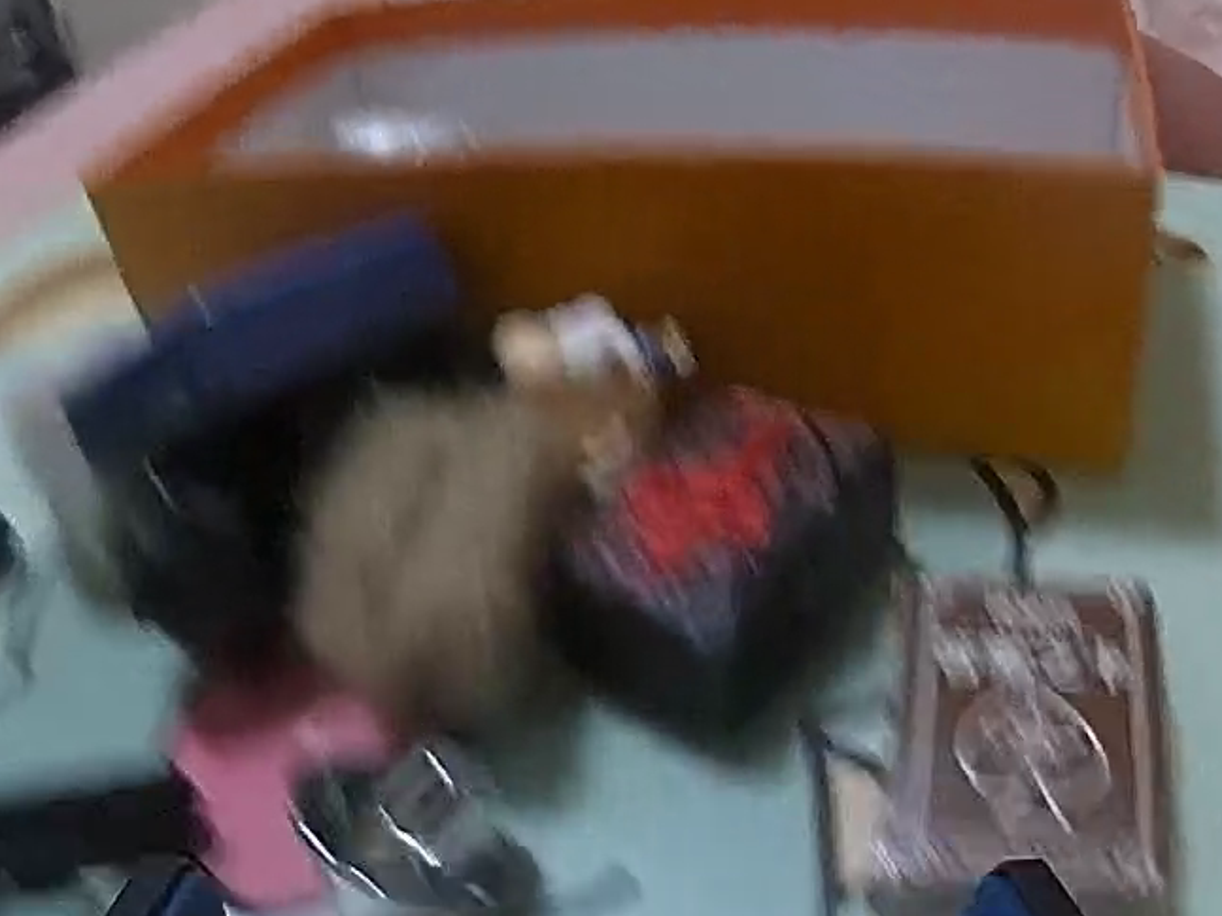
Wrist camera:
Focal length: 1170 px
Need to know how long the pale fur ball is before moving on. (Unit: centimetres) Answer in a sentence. The true length of the pale fur ball, not its pixel size, is 5.5 centimetres.
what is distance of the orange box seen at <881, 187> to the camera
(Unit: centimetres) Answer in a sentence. Seen from the camera, the orange box seen at <881, 187> lies at a depth of 18.7 centimetres.
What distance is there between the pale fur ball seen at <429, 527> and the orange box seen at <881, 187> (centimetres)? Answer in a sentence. The vector from the pale fur ball seen at <429, 527> to the orange box seen at <881, 187> has a length of 9.5 centimetres.
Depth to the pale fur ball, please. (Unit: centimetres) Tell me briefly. The pale fur ball sits 17.3 centimetres from the camera.
